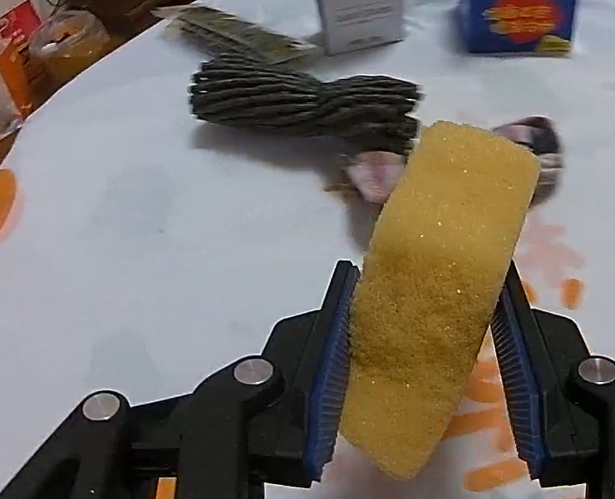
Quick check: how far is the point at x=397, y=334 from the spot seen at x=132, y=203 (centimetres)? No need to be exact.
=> 20 cm.
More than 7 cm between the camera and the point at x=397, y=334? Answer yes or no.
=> Yes.
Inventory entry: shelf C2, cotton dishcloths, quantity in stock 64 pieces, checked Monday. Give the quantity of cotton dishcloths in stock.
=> 64 pieces
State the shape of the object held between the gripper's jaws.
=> A long, roughly rectangular block
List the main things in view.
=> Yellow sponge, dark ridged bundle, boxes, gripper jaws
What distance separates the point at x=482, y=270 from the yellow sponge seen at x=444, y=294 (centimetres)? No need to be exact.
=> 1 cm.
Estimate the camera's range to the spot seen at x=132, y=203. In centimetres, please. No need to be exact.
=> 27 cm.
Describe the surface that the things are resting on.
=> They are on a table with a white covering that has orange markings.
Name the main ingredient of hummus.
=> Chickpeas
